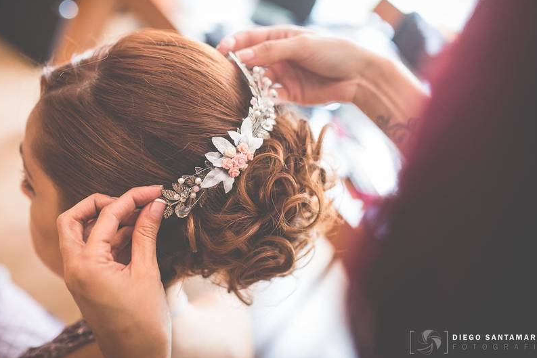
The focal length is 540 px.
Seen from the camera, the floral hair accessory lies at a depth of 43.1cm.
